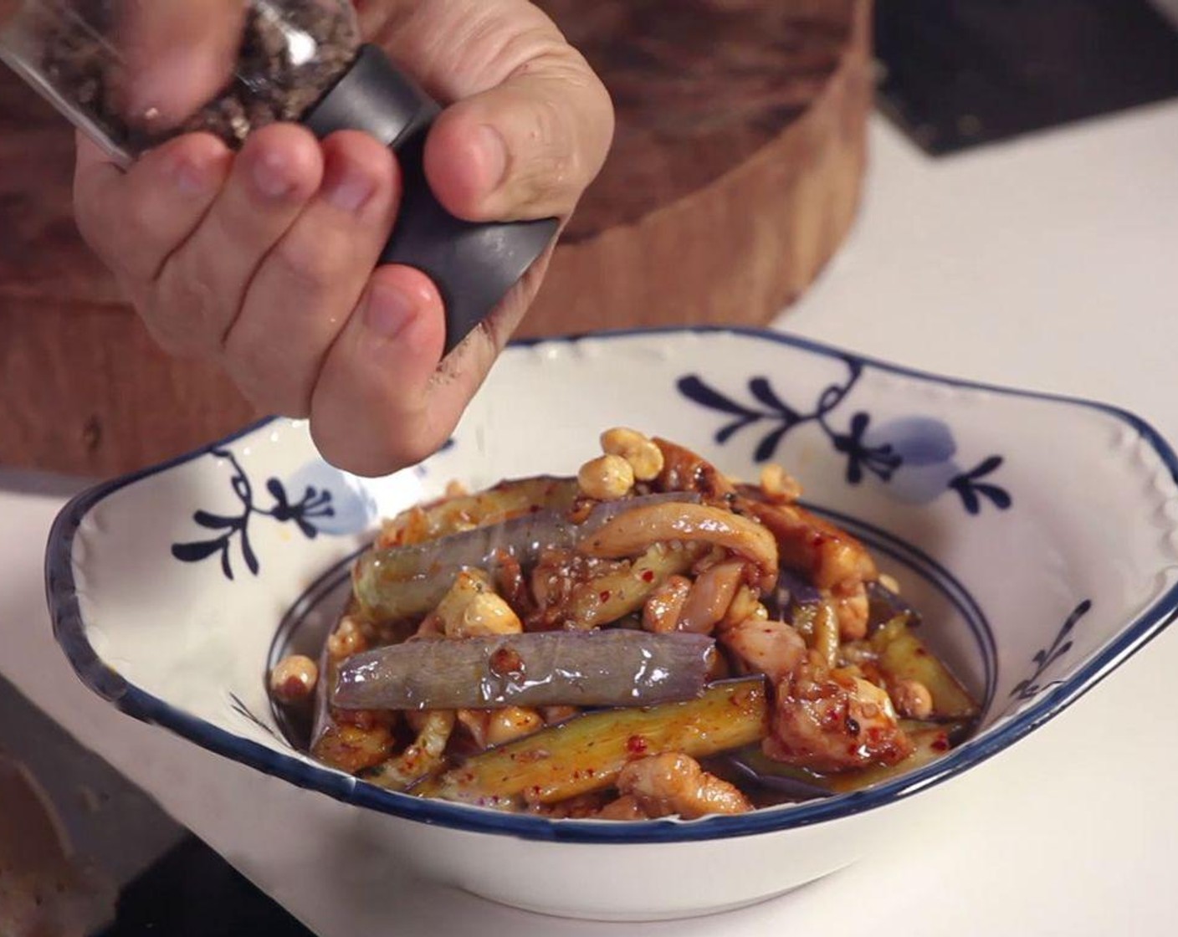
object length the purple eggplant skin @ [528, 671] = 3.0 inches.
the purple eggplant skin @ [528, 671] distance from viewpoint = 18.2 inches.
